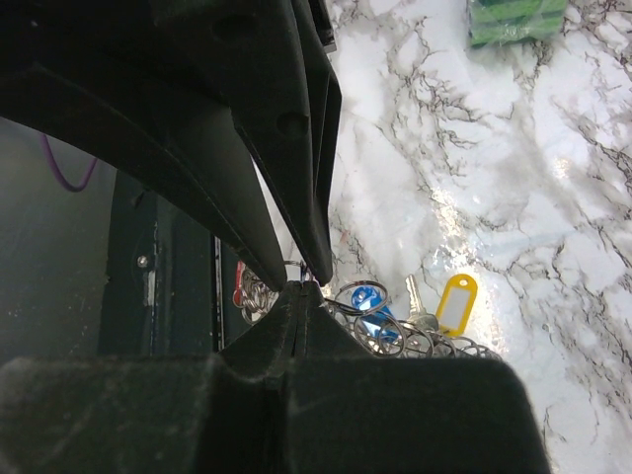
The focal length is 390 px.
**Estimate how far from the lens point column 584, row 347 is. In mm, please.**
245mm

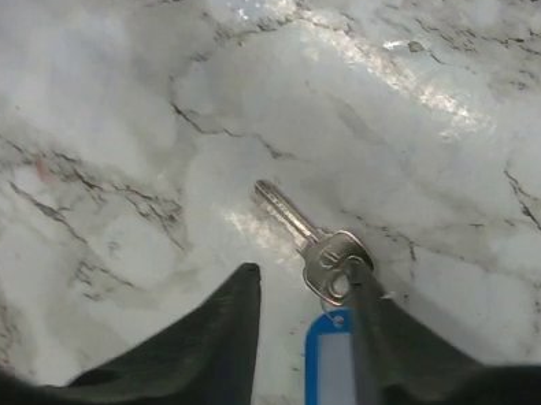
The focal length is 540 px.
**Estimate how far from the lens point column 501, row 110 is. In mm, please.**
164mm

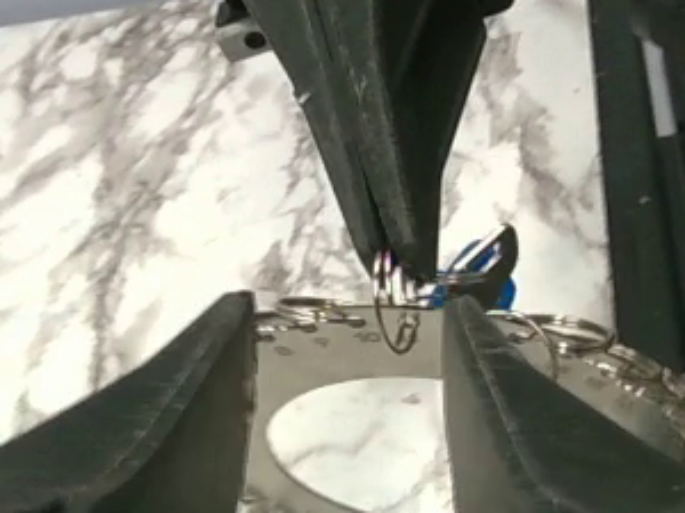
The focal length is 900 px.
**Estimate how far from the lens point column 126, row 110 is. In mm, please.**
722mm

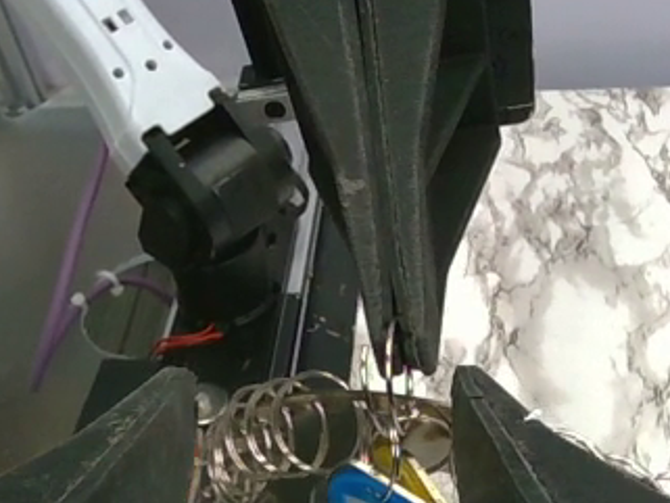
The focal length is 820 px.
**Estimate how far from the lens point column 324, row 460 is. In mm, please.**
158mm

